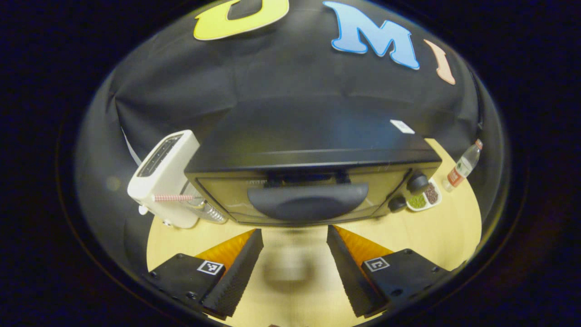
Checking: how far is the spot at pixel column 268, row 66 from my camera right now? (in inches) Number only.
12.9
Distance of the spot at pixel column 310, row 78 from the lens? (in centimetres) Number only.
36.4
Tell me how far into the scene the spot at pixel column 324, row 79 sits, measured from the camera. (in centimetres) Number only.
36.7
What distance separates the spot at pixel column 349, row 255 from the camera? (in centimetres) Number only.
8.5
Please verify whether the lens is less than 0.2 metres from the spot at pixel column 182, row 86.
No
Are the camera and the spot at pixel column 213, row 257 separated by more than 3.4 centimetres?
Yes
